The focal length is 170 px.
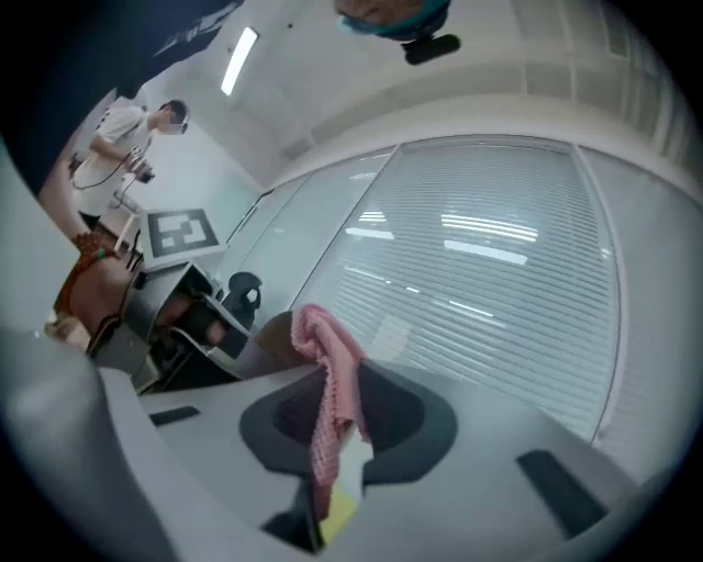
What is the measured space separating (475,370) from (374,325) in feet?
0.980

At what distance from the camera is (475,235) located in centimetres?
44.5

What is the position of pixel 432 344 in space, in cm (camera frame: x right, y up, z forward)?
(20.6, -17.0, 38.5)

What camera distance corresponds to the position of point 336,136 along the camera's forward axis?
212.7cm

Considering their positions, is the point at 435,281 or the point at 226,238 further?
the point at 226,238

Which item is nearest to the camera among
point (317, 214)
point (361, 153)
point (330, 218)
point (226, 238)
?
point (330, 218)

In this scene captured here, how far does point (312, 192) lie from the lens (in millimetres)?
1329

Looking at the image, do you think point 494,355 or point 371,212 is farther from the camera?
point 371,212

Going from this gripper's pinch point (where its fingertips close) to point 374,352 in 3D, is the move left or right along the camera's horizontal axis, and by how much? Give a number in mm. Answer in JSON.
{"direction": "right", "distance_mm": 72}

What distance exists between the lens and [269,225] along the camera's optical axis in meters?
1.517

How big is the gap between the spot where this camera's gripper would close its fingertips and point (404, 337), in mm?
376

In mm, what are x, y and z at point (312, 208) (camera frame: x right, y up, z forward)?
(-285, 511, 1139)

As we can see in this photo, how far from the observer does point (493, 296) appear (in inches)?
13.72

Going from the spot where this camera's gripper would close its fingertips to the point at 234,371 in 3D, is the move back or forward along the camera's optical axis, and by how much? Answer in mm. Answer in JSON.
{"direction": "back", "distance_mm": 24}

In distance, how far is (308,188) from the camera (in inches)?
57.60

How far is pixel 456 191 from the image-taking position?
557 millimetres

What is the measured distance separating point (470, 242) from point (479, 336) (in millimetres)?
284

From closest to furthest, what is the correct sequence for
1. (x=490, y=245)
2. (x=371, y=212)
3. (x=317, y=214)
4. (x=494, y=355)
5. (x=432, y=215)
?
(x=494, y=355)
(x=490, y=245)
(x=432, y=215)
(x=371, y=212)
(x=317, y=214)

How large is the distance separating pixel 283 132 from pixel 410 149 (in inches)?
115.57

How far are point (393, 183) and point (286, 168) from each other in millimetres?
3220

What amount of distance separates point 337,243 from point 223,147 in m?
3.766

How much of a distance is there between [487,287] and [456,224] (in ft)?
0.801

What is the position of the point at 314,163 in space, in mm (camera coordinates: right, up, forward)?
(-471, 1470, 1845)

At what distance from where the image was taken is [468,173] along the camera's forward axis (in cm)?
56.4

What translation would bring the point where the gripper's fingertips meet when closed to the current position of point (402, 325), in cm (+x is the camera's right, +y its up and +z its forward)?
(15.1, -8.2, 34.3)

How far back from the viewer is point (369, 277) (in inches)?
23.18

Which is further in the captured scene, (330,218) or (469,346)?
(330,218)
